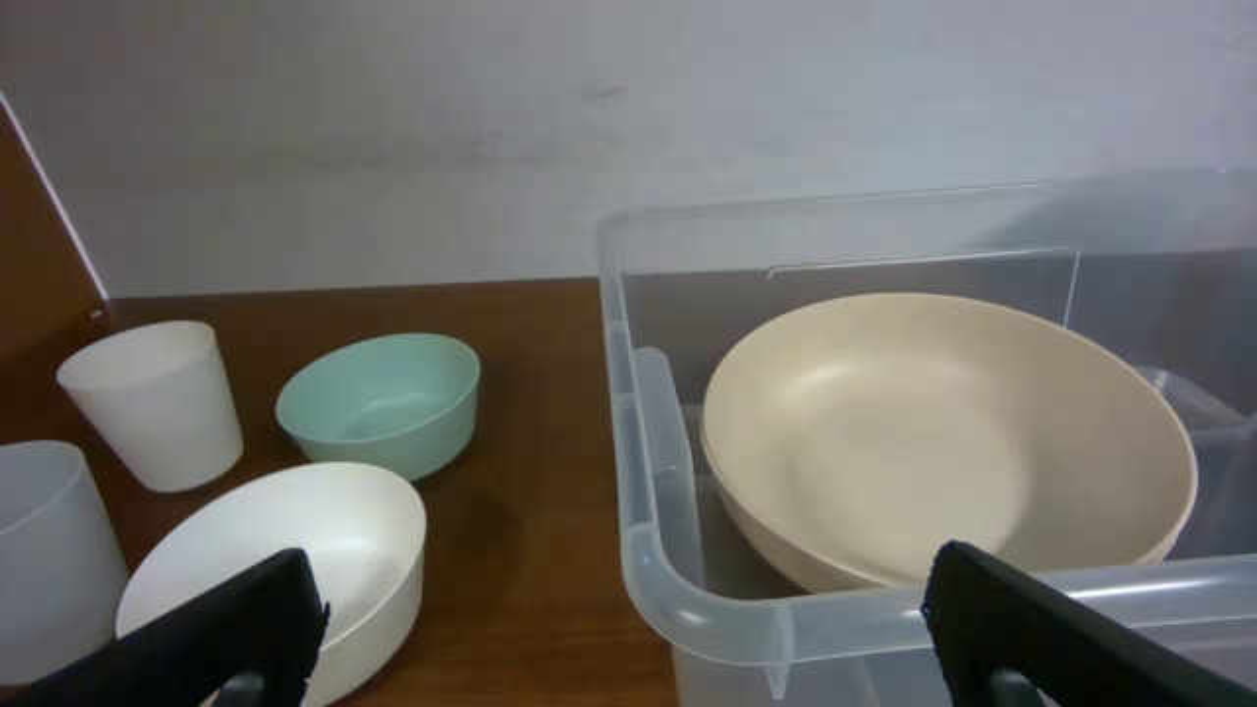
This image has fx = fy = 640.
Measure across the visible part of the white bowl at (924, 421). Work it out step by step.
Physical size ~ 20.0 cm
Opposite edges: (708, 455), (1174, 414)
Size in pixels = sqrt((1174 - 708)**2 + (455 - 414)**2) = 468 px
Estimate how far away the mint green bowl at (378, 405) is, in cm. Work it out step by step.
Physical size ~ 11.7 cm
Opposite edges: (289, 381), (474, 417)
Size in pixels = sqrt((474 - 289)**2 + (417 - 381)**2) = 188 px
Distance from the camera = focal length * physical size / size in pixels = 640 * 11.7 / 188 = 39.8 cm
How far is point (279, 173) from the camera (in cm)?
58.9
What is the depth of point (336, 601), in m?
0.298
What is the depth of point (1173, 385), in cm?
40.5
